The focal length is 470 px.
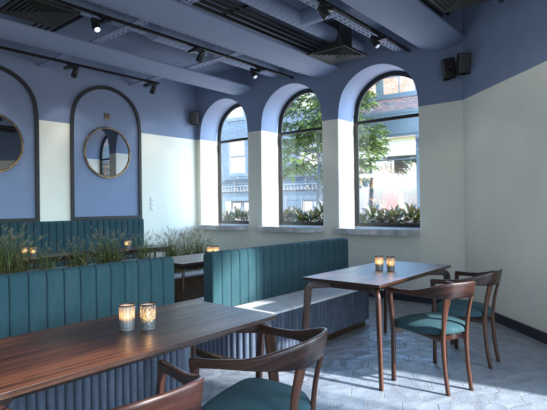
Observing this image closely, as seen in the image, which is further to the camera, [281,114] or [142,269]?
[281,114]

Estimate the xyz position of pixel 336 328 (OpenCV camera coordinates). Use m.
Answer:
(0.63, 1.24, 4.74)

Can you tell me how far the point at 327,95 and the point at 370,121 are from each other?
0.80 metres

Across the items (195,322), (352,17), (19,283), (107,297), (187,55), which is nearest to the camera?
(195,322)

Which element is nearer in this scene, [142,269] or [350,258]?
[142,269]

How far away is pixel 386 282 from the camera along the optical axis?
11.7 ft

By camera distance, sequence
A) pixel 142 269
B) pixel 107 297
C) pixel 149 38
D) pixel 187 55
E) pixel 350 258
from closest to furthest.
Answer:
pixel 107 297 < pixel 142 269 < pixel 149 38 < pixel 350 258 < pixel 187 55

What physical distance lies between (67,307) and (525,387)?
3246mm

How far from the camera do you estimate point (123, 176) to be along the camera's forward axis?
818 centimetres

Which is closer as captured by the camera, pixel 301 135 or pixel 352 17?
pixel 352 17

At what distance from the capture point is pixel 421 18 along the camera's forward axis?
526 centimetres

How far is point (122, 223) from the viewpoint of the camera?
318 inches

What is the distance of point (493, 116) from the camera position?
17.6ft

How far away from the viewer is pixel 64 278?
10.0 feet

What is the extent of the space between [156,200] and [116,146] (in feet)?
4.05

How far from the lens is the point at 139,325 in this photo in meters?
2.35

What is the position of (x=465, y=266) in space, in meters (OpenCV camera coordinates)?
(2.46, 0.79, 6.09)

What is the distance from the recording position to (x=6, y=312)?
2.77 m

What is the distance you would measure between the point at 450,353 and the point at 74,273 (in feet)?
10.6

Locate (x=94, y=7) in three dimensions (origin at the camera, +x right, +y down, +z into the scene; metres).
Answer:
(-2.07, -2.29, 5.47)

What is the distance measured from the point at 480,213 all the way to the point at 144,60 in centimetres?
495

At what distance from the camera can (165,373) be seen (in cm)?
192

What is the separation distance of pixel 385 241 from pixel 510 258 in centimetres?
196
